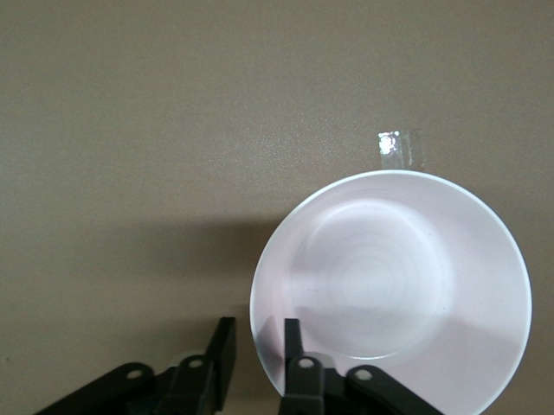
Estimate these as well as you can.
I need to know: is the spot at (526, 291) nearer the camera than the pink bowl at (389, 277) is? Yes.
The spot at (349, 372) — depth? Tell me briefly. Close to 4.4 inches.
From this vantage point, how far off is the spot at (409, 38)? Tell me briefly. 6.9 inches or so.
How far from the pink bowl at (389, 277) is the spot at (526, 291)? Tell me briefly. Straight line: 2.4 inches.
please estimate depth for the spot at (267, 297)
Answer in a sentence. I'd say 6.3 inches.
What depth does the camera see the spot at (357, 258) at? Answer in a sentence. The camera is 7.2 inches from the spot at (357, 258).
